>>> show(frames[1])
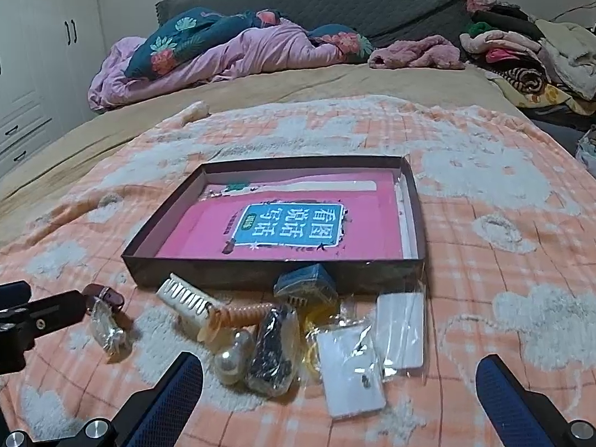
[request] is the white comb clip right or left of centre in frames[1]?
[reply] left
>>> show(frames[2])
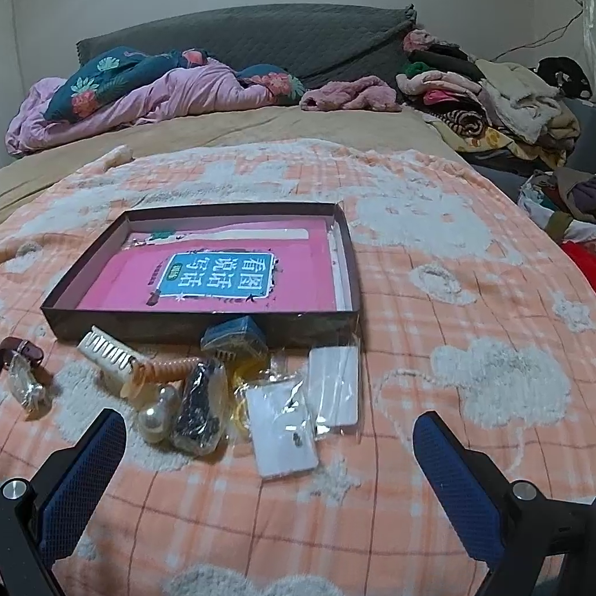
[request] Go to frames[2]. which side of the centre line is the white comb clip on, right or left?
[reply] left
